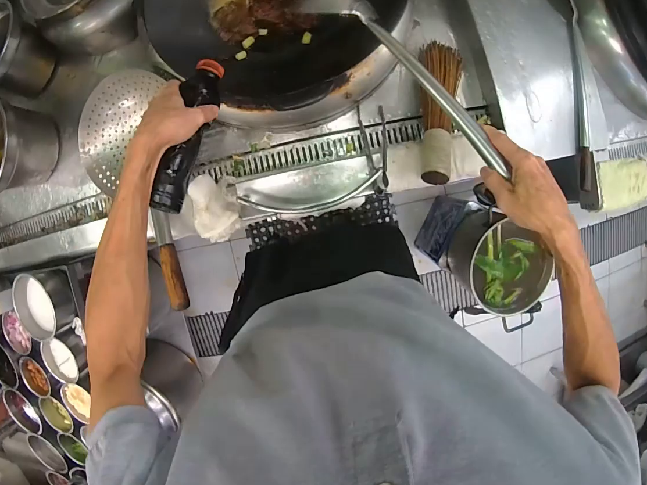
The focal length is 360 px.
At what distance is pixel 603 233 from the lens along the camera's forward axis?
1.35m

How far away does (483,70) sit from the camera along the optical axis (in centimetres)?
59.2

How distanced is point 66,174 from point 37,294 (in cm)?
29.5

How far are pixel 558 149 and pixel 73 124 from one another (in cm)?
107.0

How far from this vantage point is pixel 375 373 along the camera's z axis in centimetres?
28.1

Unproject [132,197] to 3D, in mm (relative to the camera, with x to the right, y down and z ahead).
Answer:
(-197, -44, 329)

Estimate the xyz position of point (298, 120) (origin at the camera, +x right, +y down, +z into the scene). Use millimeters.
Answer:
(-45, -228, 638)

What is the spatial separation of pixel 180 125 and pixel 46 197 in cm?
61.2

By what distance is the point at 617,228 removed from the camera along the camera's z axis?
1360 millimetres

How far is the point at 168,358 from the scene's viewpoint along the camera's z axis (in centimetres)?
135.1

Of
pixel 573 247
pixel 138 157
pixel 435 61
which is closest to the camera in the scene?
pixel 573 247

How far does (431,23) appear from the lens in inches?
24.13

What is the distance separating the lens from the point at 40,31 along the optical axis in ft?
1.67

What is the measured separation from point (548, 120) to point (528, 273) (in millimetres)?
454

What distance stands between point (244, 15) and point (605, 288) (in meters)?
1.82

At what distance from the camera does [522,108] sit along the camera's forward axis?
57.7 centimetres

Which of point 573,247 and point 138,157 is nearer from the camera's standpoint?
point 573,247

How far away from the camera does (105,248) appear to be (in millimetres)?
322

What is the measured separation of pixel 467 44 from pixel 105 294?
0.75 meters

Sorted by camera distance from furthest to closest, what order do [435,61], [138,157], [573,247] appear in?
[435,61] > [138,157] > [573,247]

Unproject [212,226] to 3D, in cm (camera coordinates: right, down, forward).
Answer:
(-18.5, -2.6, 57.9)
